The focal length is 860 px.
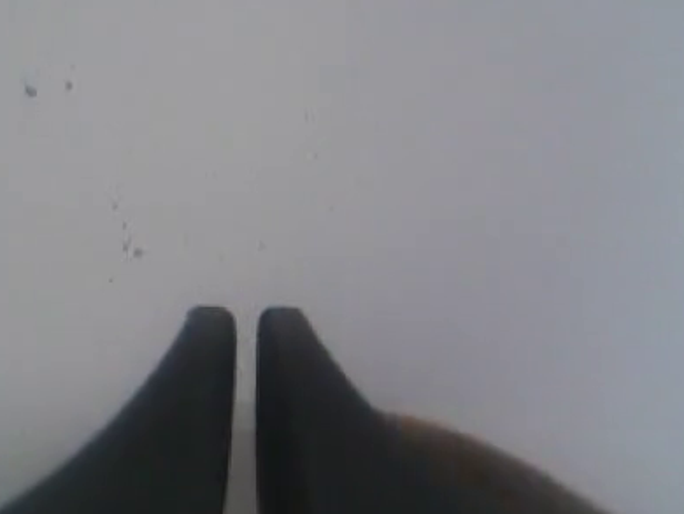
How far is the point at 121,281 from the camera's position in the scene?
2.025 ft

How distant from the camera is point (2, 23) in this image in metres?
0.580

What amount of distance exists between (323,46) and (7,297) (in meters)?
0.290

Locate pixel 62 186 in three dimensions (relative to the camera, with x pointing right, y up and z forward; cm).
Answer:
(-19.9, 4.9, 59.7)

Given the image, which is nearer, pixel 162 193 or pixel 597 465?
pixel 162 193

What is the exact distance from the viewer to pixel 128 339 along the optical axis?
62.6cm

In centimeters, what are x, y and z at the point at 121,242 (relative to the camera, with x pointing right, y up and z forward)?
(-15.8, 0.9, 61.2)

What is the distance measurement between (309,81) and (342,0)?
6.4cm

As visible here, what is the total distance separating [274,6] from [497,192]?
21.8 cm

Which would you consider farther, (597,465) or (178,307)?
(597,465)

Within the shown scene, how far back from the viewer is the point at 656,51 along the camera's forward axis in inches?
26.42

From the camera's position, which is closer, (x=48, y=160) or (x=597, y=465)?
(x=48, y=160)

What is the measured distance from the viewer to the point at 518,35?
0.648 m

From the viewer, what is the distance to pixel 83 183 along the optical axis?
60.0cm

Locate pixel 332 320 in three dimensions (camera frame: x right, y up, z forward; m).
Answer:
(-0.008, -0.047, 0.656)

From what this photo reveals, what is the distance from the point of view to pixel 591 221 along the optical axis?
2.245ft

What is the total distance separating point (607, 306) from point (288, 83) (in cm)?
30.2

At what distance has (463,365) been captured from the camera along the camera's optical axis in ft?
2.253

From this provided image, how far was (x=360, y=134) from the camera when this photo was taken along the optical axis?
636mm

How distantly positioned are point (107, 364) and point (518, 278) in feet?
1.031

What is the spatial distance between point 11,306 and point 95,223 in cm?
8.3
